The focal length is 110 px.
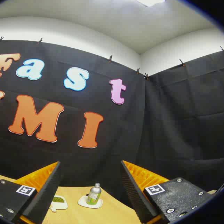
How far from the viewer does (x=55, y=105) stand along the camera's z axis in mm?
717

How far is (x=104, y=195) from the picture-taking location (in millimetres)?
584

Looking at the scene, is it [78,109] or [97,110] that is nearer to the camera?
[78,109]

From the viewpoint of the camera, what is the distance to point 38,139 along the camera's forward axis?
2.030ft

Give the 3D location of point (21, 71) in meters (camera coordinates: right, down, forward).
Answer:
(-0.668, -0.372, 0.609)

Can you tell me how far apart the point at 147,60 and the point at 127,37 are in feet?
2.136

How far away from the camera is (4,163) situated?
0.445 meters

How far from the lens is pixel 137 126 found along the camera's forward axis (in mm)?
1058

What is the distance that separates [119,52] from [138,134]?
1639mm

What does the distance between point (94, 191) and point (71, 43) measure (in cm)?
190.6

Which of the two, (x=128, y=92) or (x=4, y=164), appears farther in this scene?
(x=128, y=92)

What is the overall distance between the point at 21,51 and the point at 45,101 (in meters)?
0.615

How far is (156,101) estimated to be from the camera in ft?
3.463

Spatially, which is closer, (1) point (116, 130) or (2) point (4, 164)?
(2) point (4, 164)

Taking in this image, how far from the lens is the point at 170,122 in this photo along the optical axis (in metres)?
0.877

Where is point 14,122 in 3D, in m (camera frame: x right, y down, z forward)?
(-0.635, 0.073, 0.547)

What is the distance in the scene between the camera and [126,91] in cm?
107.0
